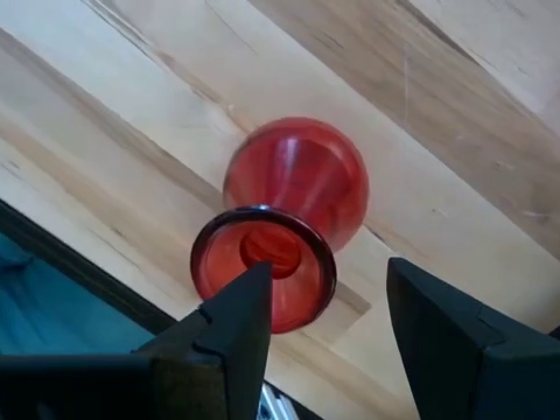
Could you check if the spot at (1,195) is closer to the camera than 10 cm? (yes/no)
No

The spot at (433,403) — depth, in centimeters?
Roughly 7.6 cm.

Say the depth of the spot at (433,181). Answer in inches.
Depth: 7.6 in.

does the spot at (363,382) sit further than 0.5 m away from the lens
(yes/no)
No

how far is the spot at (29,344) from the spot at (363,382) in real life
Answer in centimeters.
I'd say 38.4 cm.

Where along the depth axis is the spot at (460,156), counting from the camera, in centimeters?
The spot at (460,156) sits about 18.8 cm away.

